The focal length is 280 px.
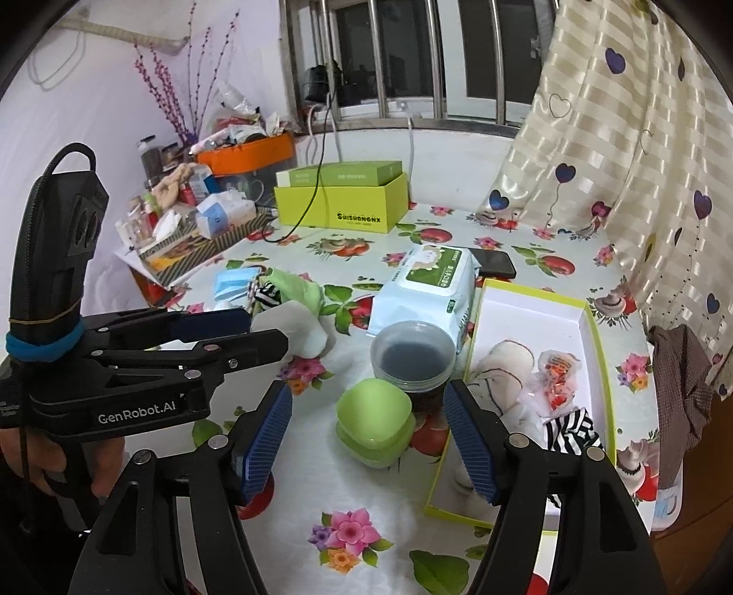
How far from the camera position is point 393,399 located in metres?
0.189

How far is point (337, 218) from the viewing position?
1.834 ft

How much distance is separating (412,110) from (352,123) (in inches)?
6.25

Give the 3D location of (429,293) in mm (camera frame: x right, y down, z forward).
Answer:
(64, -18, 279)

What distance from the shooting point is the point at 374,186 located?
48.5cm

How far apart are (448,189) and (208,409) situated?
64.7 centimetres

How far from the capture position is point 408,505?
178mm

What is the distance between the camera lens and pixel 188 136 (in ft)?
2.314

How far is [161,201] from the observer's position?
2.285 feet

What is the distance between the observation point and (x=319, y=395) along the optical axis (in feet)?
0.874

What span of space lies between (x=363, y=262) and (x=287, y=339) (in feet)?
1.040

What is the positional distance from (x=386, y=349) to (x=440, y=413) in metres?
0.081

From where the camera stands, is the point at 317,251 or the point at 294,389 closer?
the point at 294,389

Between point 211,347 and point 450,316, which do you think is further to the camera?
point 450,316

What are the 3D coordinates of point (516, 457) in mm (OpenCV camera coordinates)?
(44, 43, 66)

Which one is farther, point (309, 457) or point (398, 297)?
point (398, 297)

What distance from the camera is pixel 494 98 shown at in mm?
459
